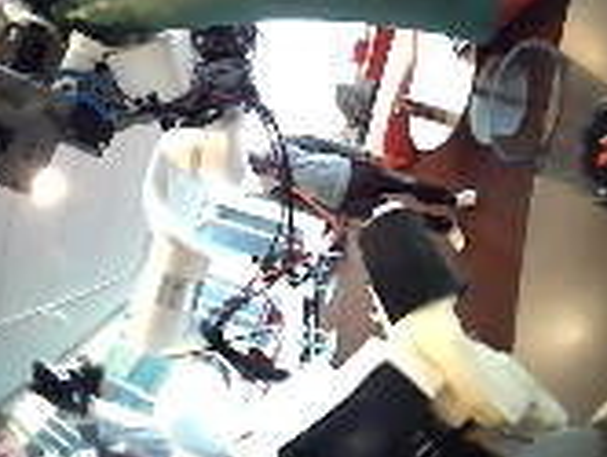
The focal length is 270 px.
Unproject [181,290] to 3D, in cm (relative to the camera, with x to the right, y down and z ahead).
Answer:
(-15.1, 8.6, 33.6)

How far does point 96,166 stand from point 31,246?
833 mm

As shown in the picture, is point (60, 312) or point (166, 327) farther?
point (60, 312)

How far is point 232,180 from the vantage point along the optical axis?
1.191 feet

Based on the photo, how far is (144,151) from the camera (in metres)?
2.327

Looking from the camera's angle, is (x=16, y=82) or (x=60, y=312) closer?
(x=16, y=82)

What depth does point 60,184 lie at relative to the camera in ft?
4.620

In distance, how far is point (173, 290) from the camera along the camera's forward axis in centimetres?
33.0

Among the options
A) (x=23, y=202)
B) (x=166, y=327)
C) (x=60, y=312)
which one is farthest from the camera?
(x=60, y=312)

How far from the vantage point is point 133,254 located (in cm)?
262.1

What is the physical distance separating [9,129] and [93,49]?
2.57 inches

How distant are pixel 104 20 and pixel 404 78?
272.5cm

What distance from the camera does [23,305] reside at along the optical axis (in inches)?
51.72

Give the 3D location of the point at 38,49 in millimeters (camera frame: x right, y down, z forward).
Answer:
(-163, -110, 94)

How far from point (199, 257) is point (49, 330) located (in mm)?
2469

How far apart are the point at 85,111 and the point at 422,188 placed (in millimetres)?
1974

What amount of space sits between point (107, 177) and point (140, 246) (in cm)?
106.2

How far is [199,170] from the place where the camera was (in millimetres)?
351

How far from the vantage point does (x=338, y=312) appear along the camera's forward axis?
13.542 feet

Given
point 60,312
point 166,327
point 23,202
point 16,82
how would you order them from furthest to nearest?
1. point 60,312
2. point 23,202
3. point 166,327
4. point 16,82

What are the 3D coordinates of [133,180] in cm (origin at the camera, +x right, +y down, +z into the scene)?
(-161.3, -41.1, 229.3)

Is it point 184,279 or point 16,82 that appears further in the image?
point 184,279

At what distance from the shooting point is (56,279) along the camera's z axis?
5.237ft
